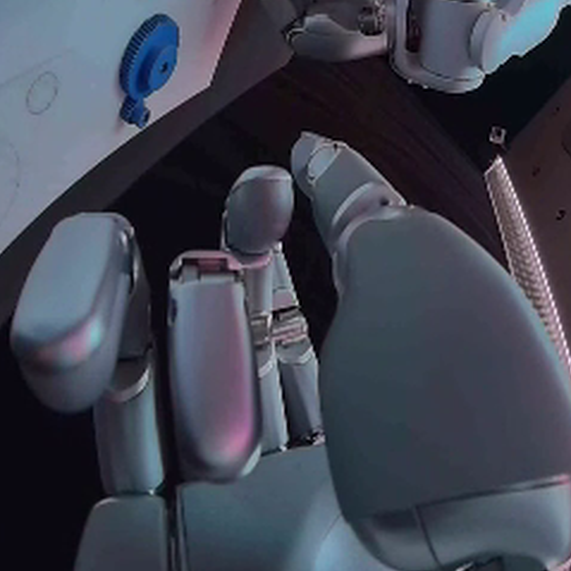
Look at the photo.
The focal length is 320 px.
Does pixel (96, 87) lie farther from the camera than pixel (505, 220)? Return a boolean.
false

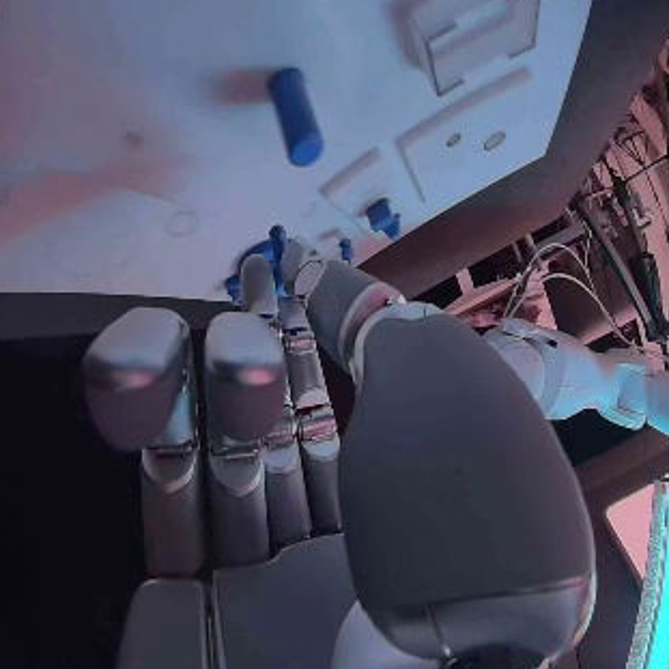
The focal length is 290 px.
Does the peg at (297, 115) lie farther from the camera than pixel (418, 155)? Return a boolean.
false

